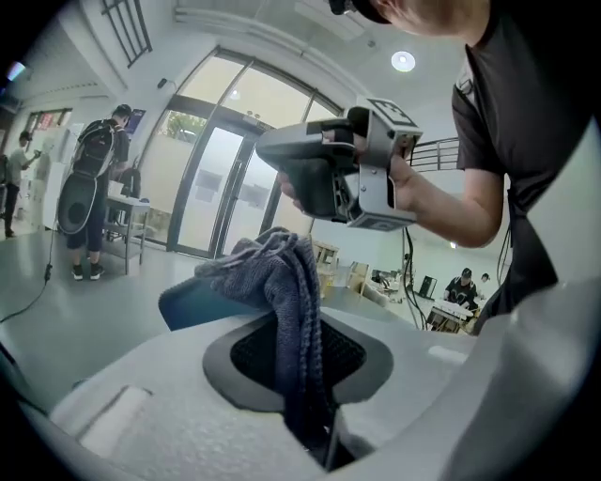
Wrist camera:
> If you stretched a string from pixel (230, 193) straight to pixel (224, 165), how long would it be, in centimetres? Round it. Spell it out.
Fifty-two centimetres
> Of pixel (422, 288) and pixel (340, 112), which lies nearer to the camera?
Pixel (340, 112)
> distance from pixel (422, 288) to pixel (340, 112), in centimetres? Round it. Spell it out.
Seven hundred fifty-eight centimetres
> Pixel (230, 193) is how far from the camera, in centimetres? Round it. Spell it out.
Two hundred twenty-nine centimetres
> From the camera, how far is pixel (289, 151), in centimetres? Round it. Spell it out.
Thirteen centimetres
